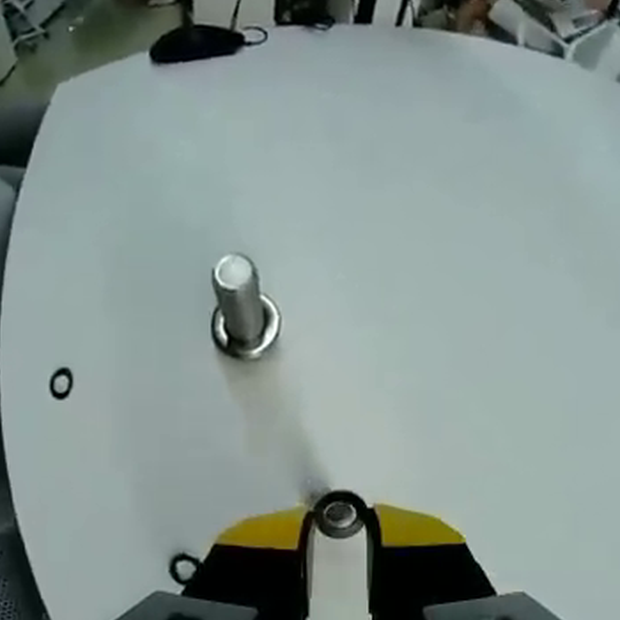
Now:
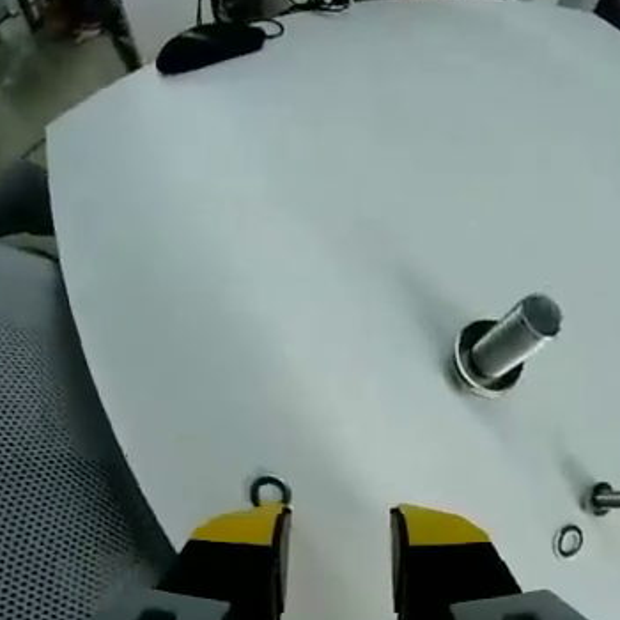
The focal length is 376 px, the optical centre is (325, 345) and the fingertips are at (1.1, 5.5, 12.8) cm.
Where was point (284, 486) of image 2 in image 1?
[72, 380]
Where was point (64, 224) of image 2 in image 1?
[33, 172]
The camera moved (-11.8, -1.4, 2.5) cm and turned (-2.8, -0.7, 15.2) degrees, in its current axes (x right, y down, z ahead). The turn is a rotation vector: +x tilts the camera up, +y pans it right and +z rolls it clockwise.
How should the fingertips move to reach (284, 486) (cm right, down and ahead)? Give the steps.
In image 1: (72, 380)
Lens distortion: too large to triangulate
Depth by eye ≈ 16.4 cm
Right of the camera ≈ -1.9 cm
Down from the camera ≈ 6.5 cm
Offset = (right, down, depth) - fingertips = (-1.9, 6.5, 16.4) - (1.1, 5.5, 12.8) = (-3.0, 1.0, 3.6) cm
Between the fingers? no
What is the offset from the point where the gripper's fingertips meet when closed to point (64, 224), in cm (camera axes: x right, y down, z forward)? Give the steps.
In image 1: (33, 172)
Lens distortion: too large to triangulate
Depth by eye ≈ 22.0 cm
Right of the camera ≈ -19.5 cm
Down from the camera ≈ -9.1 cm
Offset = (right, down, depth) - fingertips = (-19.5, -9.1, 22.0) - (1.1, 5.5, 12.8) = (-20.6, -14.6, 9.2) cm
Between the fingers? no
